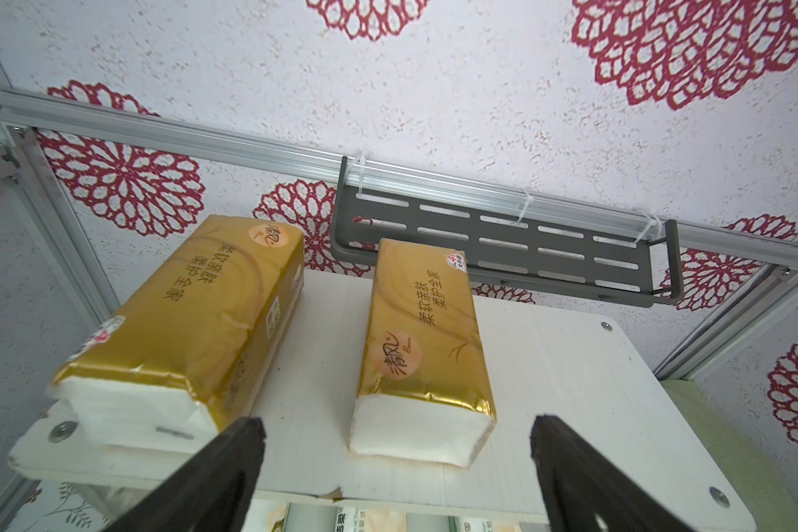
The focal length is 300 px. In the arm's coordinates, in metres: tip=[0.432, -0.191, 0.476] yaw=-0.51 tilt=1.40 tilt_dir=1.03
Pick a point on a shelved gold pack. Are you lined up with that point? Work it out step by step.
Shelved gold pack: pixel (164, 375)
Spot straight below the gripper: below the image
Gap right in the image ≈ -0.108 m
Gap up in the image ≈ 0.039 m
Image right, in the arm's axes = (cos(yaw), sin(yaw)) = (cos(-0.51), sin(-0.51)) = (0.873, -0.488)
Image up, in the arm's axes = (-sin(yaw), cos(yaw)) = (0.488, 0.873)
Move = gap right * image right + gap up * image up = -0.108 * (0.873, -0.488) + 0.039 * (0.488, 0.873) = (-0.075, 0.087) m
New position = tip + move = (0.432, -0.191) + (-0.075, 0.087) = (0.357, -0.104) m
Distance to move = sqrt((-0.075)^2 + 0.087^2) = 0.115 m
Lined up (within 0.02 m)? 0.115 >= 0.02, so no
